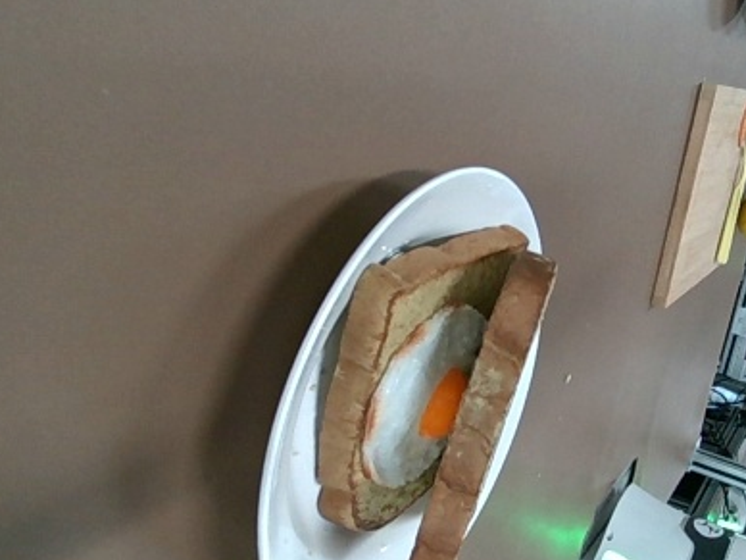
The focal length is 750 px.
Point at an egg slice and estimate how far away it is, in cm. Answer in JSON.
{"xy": [412, 412], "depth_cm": 31.2}
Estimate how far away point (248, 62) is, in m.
0.23
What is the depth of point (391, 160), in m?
0.31
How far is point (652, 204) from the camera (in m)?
0.70
